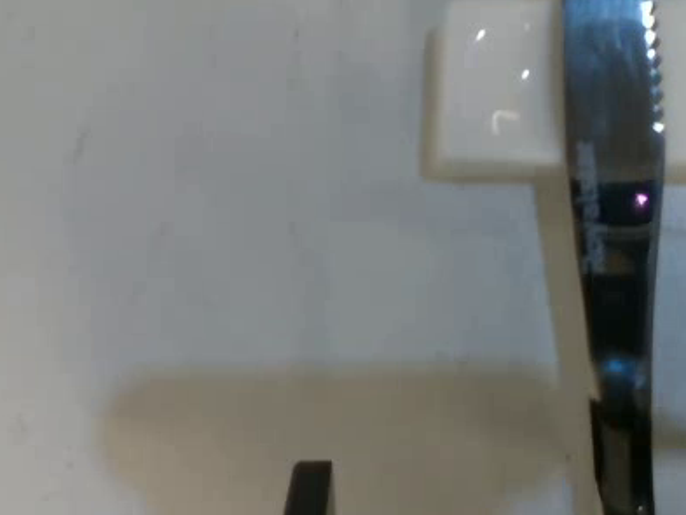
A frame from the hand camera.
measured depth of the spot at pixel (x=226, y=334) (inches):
9
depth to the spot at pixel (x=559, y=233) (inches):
8
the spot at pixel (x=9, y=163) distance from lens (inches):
9
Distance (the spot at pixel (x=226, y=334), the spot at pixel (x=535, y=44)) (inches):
3
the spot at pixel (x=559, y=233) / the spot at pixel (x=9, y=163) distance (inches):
5
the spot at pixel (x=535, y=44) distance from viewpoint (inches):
8
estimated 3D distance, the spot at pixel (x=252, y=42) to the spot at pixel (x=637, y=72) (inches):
3
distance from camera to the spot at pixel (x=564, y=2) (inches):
8
